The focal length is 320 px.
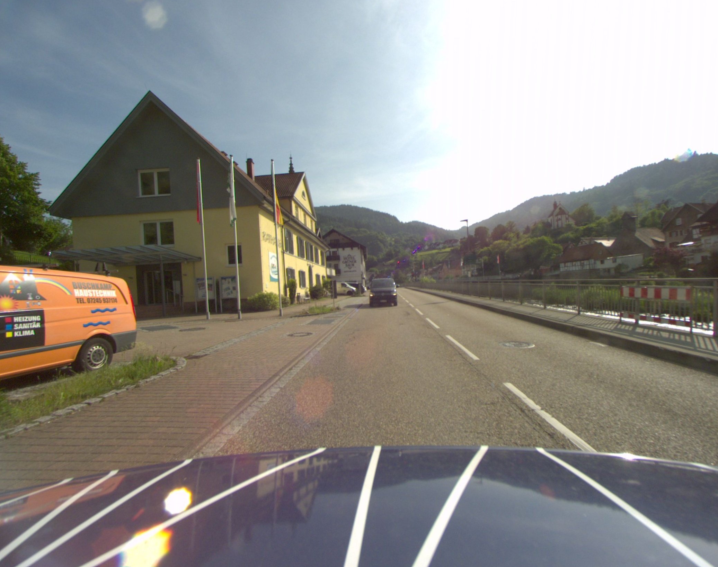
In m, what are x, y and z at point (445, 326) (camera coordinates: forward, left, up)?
(11.46, -3.23, -1.58)

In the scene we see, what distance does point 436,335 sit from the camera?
31.5ft

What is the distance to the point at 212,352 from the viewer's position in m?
8.47

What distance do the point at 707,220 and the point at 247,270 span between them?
73710mm

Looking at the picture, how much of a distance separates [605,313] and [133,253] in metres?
21.2

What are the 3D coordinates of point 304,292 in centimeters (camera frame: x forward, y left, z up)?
(3054, 505, -88)

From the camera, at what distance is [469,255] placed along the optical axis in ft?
84.2

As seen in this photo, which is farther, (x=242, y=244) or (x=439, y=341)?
(x=242, y=244)

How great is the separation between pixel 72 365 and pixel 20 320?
1.10 meters

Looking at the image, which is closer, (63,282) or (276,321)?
(63,282)

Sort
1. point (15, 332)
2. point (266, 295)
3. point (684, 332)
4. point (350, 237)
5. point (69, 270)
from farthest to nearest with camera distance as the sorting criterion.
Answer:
point (350, 237) → point (69, 270) → point (266, 295) → point (684, 332) → point (15, 332)

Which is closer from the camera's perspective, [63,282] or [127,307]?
[63,282]

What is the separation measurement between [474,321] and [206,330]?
1054 centimetres

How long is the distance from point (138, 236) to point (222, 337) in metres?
14.6

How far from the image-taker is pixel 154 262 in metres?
20.7

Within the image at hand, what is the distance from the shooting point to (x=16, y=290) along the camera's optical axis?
16.2 feet

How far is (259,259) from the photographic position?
20334mm

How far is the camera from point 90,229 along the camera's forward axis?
69.7ft

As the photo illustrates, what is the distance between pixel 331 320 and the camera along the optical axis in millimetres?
14644

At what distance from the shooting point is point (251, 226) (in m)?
20.4

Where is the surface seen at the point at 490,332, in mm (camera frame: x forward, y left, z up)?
(9678, -4188, -1552)

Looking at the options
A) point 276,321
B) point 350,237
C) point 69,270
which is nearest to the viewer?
point 276,321

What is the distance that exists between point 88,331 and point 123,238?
733 inches
